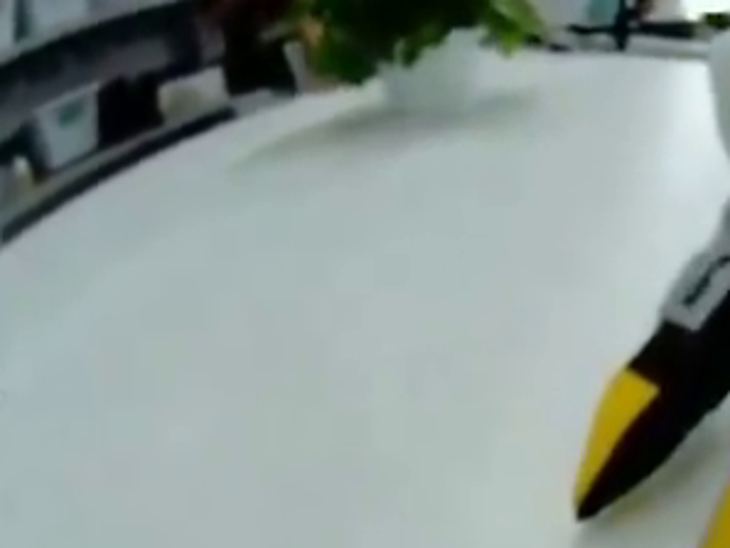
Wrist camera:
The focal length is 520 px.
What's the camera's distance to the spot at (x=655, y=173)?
about 41.5cm
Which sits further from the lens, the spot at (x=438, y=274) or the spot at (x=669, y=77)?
the spot at (x=669, y=77)
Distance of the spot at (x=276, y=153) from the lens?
about 70.4cm
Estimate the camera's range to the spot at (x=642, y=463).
about 13.2cm
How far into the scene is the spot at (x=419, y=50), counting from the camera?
about 65.7cm
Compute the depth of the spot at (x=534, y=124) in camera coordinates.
about 61.8cm
